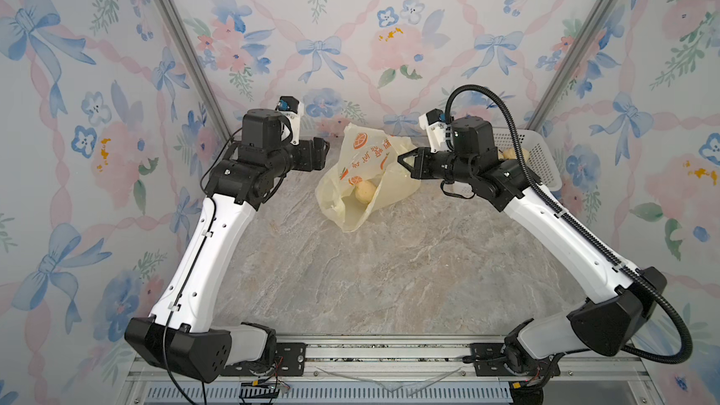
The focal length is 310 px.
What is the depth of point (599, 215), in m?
0.905
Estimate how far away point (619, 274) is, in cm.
42.2
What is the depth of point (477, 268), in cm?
90.8
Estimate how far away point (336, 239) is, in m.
0.969
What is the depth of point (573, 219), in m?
0.470
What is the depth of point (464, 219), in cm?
101.4
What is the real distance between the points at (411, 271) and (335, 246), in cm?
23.6
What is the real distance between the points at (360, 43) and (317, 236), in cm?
61.9
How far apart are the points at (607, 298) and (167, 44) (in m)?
1.136
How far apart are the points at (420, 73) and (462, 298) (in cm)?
71.9
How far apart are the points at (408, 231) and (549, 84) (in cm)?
71.1
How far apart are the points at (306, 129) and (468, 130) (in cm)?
81.6
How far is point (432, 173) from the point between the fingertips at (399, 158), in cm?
11.2
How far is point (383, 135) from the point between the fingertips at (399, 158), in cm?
11.2
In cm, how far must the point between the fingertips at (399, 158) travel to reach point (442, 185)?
12.9
